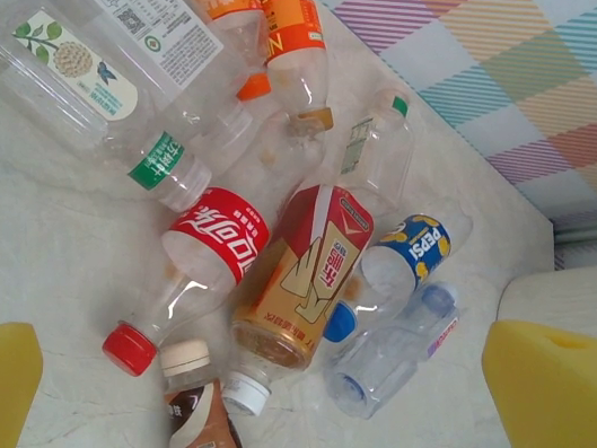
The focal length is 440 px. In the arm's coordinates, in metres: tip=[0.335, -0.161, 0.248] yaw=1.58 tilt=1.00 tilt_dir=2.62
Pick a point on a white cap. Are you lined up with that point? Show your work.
White cap: pixel (245, 396)
Going straight down, the gripper lands at: (20, 343)
Offset right in the image ~ 0.131 m
Offset up in the image ~ -0.033 m
Image right, in the arm's axes = (cos(yaw), sin(yaw)) = (cos(1.58), sin(1.58)) = (-0.009, 1.000)
Image up, in the arm's axes = (-sin(yaw), cos(yaw)) = (-1.000, -0.009)
Move = offset right * image right + offset up * image up = 0.131 * (-0.009, 1.000) + (-0.033) * (-1.000, -0.009) = (0.032, 0.131) m
Target = tip + move = (0.335, -0.161) + (0.032, 0.131) = (0.367, -0.030) m
Length of the move = sqrt(0.032**2 + 0.131**2) = 0.135 m
Lined up (within 0.02 m)? 0.135 >= 0.02, so no
